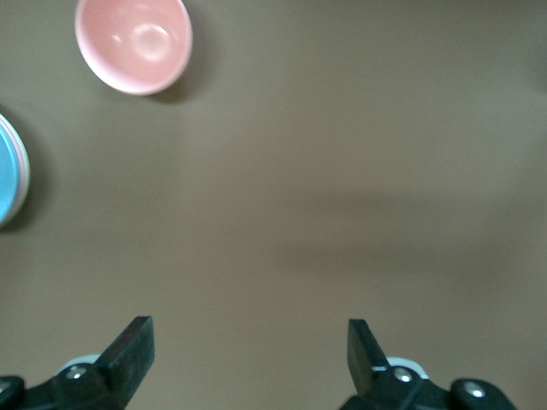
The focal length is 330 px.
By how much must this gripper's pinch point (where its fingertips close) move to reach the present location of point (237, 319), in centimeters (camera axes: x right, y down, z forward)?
(-5.0, 12.1, 36.2)

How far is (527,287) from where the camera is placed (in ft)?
1.661

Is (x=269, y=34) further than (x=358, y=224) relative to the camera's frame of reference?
No

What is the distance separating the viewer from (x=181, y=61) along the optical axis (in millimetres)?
399

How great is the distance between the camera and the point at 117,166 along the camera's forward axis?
478 millimetres

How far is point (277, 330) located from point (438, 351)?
26.3 cm

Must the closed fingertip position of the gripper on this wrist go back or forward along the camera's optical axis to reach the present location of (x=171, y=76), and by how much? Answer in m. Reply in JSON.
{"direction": "forward", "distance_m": 0.238}

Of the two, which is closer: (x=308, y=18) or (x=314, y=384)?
(x=308, y=18)

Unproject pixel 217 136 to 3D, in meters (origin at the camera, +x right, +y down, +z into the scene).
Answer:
(-0.082, -0.099, 0.465)

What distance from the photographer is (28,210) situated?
1.620 ft

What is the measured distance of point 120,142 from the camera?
18.52 inches

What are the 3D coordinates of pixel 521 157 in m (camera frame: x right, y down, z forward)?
(0.350, -0.069, 0.465)

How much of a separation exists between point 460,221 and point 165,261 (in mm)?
447

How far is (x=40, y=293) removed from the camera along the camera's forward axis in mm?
522

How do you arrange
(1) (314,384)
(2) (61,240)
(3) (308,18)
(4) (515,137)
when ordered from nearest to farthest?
(3) (308,18), (4) (515,137), (2) (61,240), (1) (314,384)

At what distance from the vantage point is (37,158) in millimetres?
477

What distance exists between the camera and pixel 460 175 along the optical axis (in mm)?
472

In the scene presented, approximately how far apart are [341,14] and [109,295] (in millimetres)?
534

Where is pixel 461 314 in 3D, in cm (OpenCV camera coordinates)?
(29.4, 17.1, 51.8)

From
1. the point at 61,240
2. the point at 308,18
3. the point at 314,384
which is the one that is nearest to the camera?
the point at 308,18

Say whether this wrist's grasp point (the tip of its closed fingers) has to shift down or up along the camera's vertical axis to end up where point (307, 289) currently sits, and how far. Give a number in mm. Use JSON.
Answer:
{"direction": "down", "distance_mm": 68}

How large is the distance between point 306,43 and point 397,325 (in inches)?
17.42

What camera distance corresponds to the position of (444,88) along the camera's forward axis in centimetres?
44.8

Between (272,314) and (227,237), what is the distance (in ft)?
0.470

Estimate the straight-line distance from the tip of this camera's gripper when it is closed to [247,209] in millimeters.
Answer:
329

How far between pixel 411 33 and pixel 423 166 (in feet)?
0.587

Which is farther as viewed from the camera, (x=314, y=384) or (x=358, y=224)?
(x=314, y=384)
